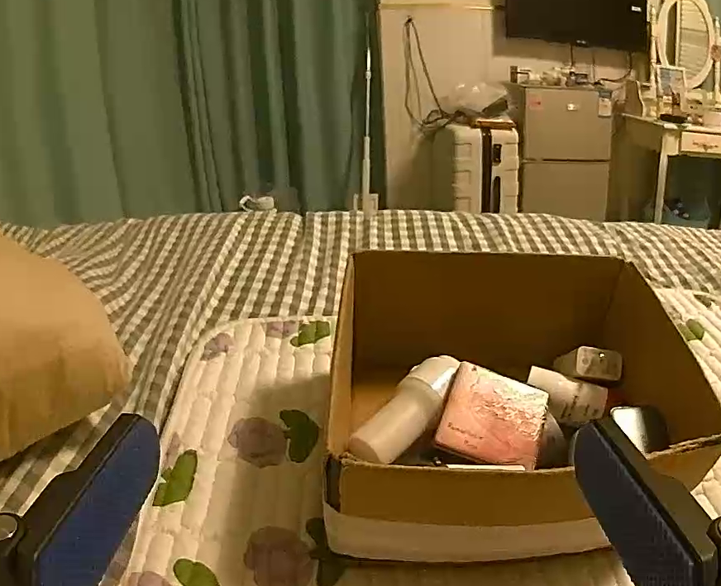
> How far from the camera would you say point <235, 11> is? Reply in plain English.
Relative to the camera, point <235, 11> sits at a depth of 2.02m.
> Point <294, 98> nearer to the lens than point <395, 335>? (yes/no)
no
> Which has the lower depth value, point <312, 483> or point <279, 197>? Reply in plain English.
The nearer to the camera, of point <312, 483> and point <279, 197>, is point <312, 483>.
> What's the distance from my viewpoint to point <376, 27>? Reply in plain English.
The distance between the lens and point <376, 27> is 2.04m.
